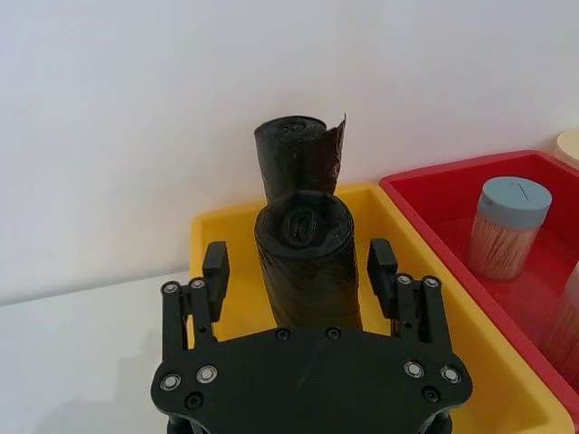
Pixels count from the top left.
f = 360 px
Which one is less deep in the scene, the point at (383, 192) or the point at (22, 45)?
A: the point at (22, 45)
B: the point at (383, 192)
A
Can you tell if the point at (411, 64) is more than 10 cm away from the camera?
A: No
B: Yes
B
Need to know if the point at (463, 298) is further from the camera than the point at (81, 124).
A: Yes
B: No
B
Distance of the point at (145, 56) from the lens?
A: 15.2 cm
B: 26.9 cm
B
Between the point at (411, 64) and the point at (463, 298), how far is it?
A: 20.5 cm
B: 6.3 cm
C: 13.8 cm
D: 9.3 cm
A
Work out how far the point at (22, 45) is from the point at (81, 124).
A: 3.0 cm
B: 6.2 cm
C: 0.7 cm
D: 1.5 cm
B
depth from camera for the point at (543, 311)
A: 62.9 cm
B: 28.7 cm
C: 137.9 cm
B
